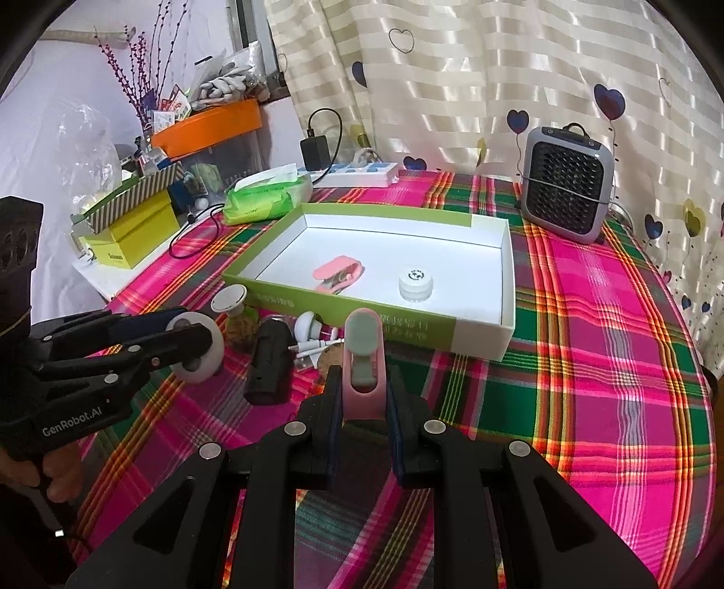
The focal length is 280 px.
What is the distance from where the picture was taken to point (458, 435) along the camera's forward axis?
0.07m

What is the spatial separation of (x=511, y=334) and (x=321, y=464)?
13.6cm

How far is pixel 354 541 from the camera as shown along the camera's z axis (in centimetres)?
10.4

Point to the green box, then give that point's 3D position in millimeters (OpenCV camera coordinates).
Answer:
(484, 335), at (77, 20, 162)

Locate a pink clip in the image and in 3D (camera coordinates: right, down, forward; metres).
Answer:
(362,367), at (0.001, 0.026, 0.113)

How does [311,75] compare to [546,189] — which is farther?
[311,75]

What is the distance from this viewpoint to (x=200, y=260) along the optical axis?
343 millimetres

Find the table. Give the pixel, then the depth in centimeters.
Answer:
[588,362], 15.4 centimeters

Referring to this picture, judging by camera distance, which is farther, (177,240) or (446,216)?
(177,240)

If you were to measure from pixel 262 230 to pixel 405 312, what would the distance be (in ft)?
0.94

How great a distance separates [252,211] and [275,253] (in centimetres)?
13.5

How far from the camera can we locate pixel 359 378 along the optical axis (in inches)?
4.33

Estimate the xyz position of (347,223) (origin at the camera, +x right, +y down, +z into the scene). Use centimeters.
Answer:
(-1.5, -9.5, 32.2)

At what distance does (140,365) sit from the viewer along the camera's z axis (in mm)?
99

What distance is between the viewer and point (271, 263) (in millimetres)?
298

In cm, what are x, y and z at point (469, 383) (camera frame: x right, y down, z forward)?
(7.1, 5.2, 16.6)

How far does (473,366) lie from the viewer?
0.574 feet

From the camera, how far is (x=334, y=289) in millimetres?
238

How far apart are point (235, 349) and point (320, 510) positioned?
0.13m
